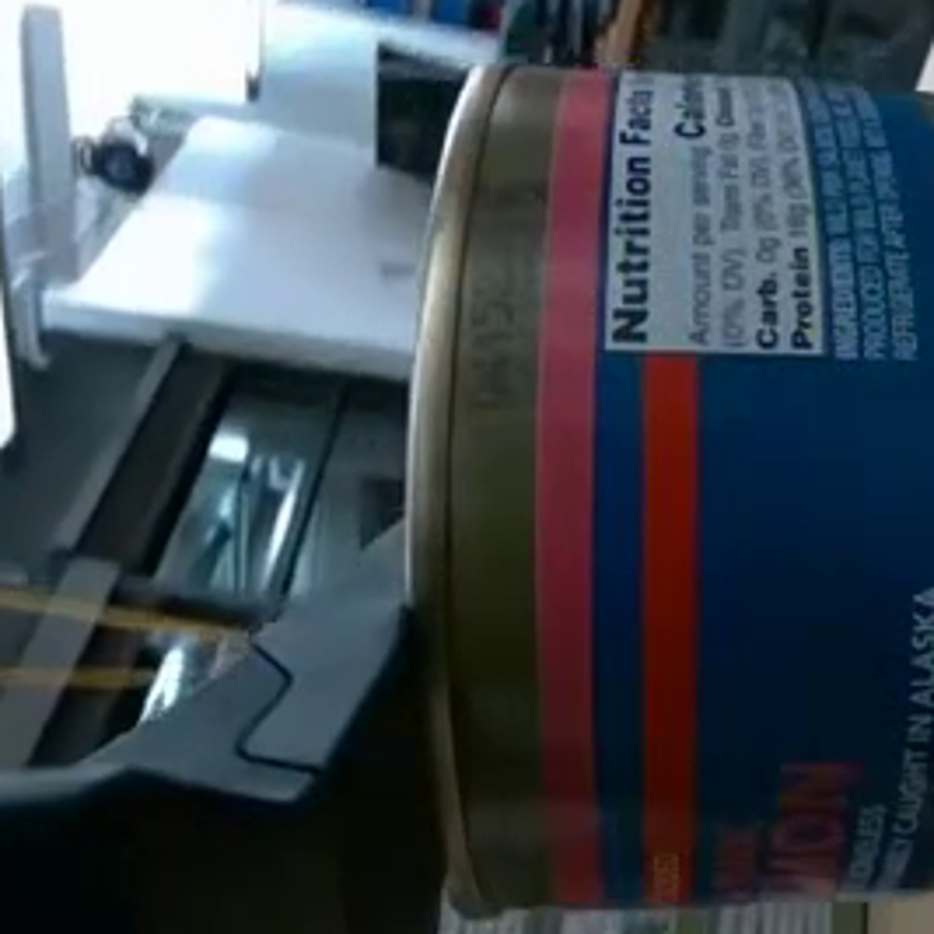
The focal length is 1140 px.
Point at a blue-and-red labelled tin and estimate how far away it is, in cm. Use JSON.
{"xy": [718, 494], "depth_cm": 7.8}
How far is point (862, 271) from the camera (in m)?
0.085
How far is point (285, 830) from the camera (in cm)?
5.4
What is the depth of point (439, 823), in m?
0.082
